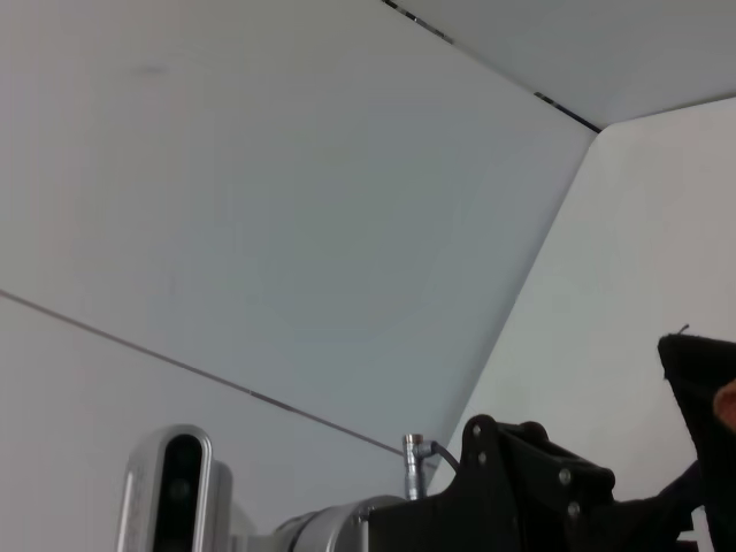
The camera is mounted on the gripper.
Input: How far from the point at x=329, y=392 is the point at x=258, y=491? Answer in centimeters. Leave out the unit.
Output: 11.9
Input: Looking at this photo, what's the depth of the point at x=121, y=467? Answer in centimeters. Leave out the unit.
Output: 65.5
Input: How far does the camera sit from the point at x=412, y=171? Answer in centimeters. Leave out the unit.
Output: 71.5
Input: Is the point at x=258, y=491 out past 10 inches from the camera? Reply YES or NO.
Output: YES.
